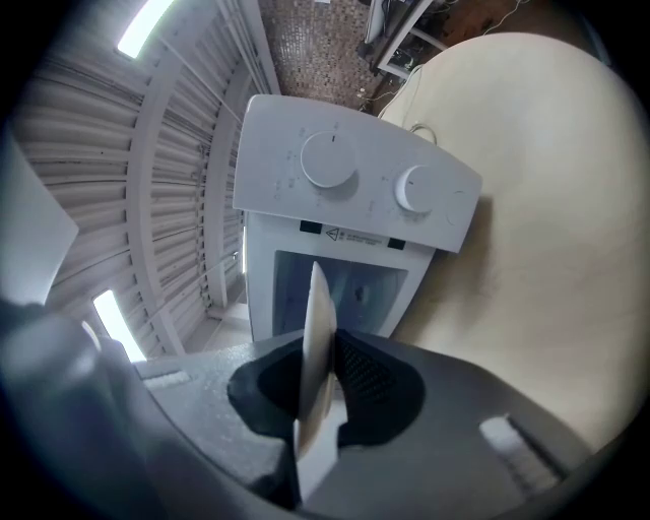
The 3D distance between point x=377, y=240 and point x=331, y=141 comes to 4 in.
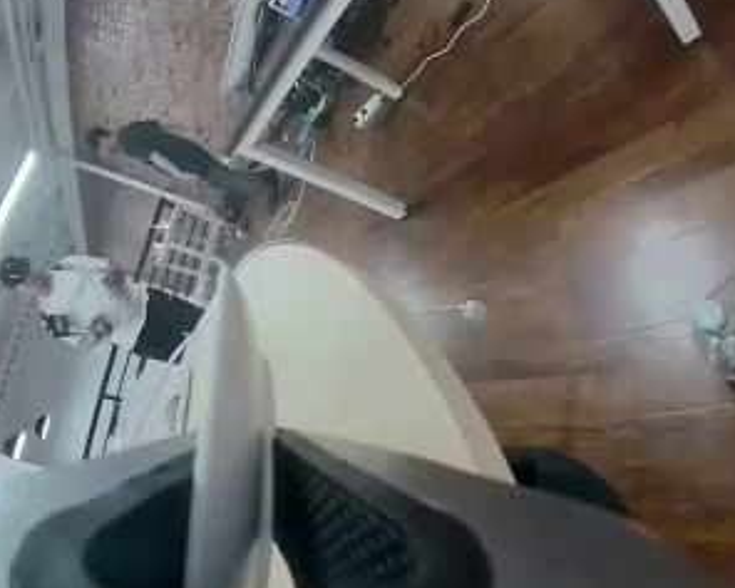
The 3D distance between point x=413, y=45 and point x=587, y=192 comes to 52 in.
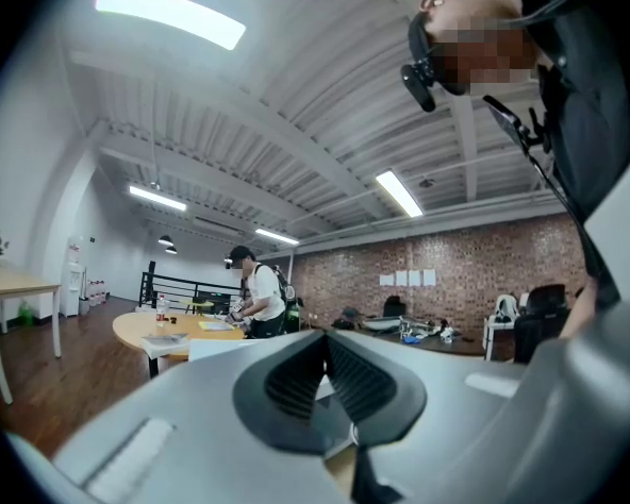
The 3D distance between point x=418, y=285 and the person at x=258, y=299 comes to 110 in.
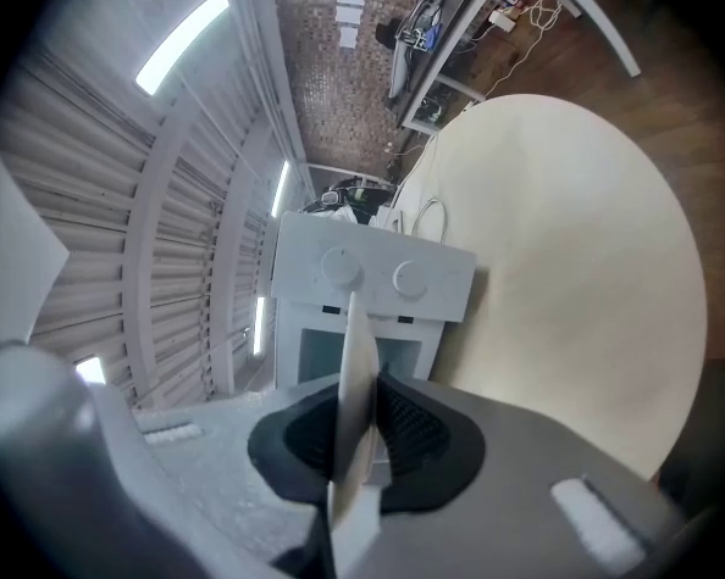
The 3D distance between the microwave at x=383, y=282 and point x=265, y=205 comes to 185 in.
